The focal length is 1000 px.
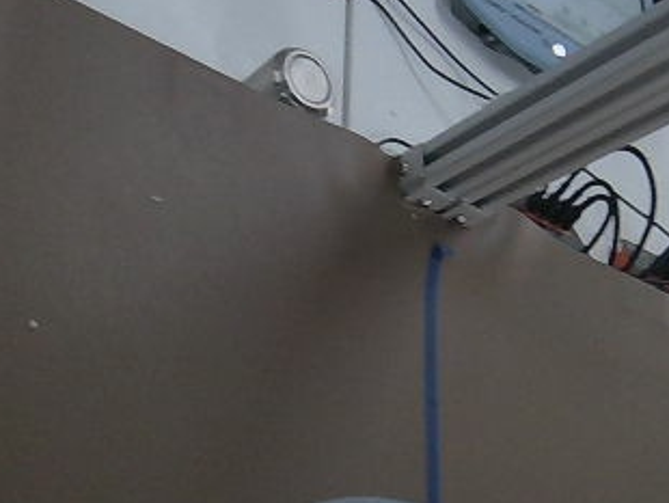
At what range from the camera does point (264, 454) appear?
528mm

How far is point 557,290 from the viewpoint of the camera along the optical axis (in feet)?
2.423

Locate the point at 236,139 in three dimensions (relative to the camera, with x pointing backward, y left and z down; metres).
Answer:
(-0.590, 0.058, -0.066)

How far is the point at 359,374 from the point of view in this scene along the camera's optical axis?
58.9cm

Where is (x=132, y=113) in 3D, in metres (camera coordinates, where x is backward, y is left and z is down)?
(-0.549, 0.110, -0.075)

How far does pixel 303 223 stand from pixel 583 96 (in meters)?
0.175

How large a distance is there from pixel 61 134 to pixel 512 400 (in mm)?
339

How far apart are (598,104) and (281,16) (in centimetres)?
29.1

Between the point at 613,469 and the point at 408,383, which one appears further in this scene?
the point at 613,469

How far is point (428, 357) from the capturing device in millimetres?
630

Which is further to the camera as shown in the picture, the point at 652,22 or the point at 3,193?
the point at 652,22

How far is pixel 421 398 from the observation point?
0.614 metres

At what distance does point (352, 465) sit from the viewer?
0.562m

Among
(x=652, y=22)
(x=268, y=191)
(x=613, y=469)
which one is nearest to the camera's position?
(x=652, y=22)

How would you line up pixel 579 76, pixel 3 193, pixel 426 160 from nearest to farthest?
pixel 3 193
pixel 579 76
pixel 426 160

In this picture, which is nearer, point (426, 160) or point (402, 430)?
point (402, 430)

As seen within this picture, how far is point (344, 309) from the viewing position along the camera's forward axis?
23.57 inches

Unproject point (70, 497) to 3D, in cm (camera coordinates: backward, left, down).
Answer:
(-45.2, 12.1, 11.3)

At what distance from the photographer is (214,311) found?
53.9cm

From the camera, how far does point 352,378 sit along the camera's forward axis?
0.584m

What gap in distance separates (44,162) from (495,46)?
0.533 m

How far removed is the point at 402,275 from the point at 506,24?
37.8cm

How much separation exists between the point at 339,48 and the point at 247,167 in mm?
235
